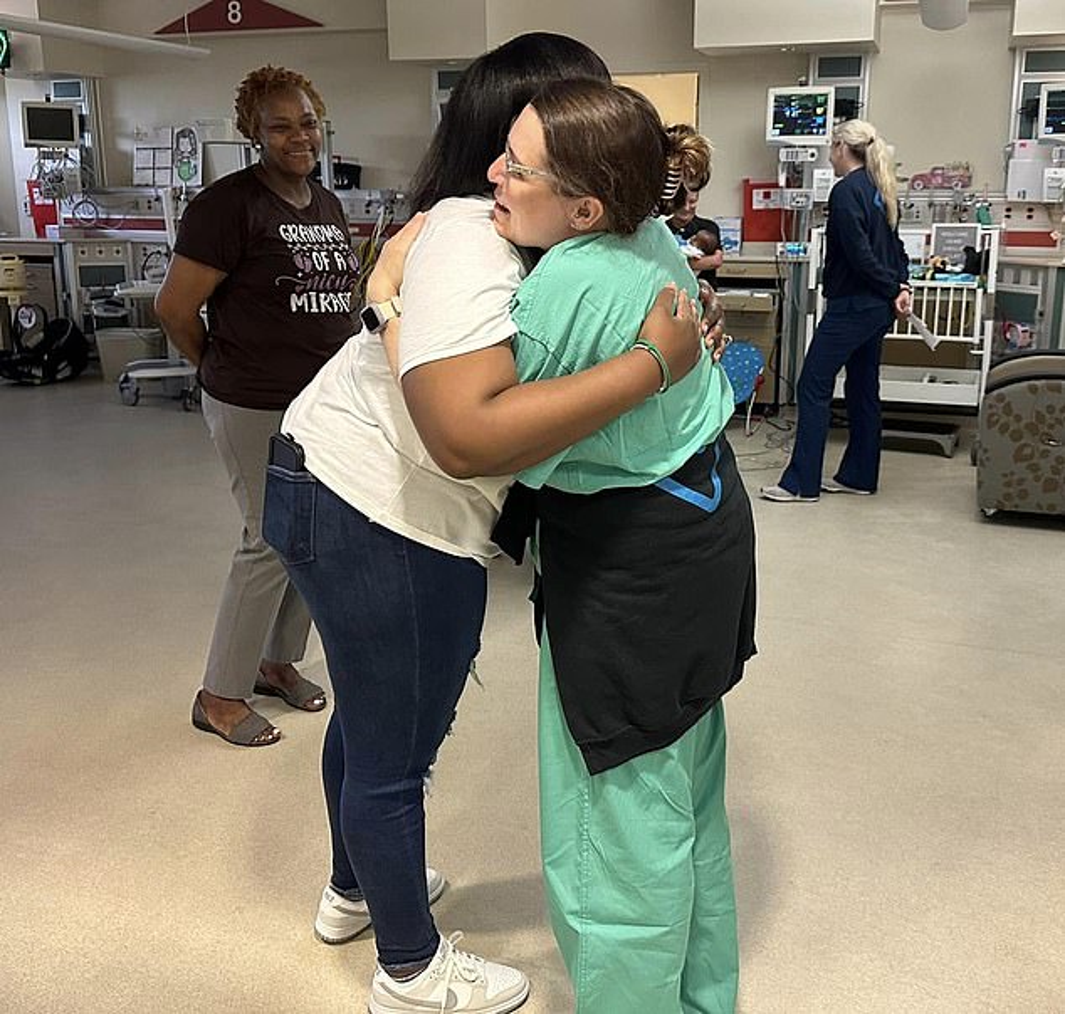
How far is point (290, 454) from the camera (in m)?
1.51
